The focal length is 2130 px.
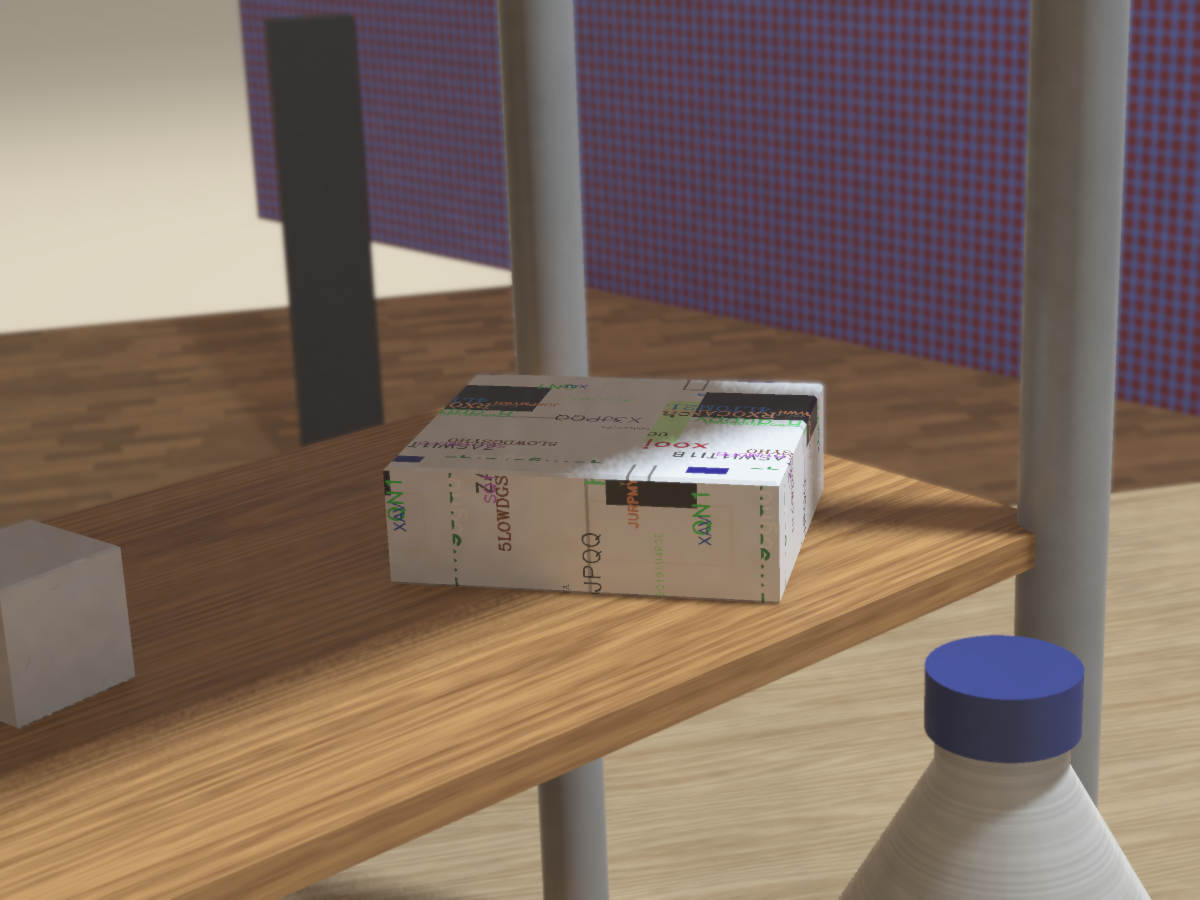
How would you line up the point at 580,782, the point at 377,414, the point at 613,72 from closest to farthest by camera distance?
the point at 580,782, the point at 377,414, the point at 613,72

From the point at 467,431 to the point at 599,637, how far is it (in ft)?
0.231

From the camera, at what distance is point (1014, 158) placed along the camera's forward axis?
13.511 ft

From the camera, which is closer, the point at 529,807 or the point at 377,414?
the point at 529,807

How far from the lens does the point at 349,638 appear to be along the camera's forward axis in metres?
0.452

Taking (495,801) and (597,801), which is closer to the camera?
(495,801)

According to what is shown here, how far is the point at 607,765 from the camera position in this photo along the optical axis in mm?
810

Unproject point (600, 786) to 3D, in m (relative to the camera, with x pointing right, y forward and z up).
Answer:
(0.000, 0.671, -0.106)

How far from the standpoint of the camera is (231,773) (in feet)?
1.292

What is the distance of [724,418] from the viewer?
0.496 metres

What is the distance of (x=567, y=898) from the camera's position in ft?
2.223

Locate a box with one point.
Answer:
[610, 487]

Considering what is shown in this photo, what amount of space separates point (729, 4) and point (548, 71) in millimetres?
4044

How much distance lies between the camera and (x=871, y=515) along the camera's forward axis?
51.1cm

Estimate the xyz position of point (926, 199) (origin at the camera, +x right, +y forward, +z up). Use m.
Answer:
(0.657, 4.294, 0.504)

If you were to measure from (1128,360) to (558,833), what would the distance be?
139.23 inches

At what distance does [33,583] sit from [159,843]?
0.224 ft

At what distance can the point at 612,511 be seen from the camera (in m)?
0.462
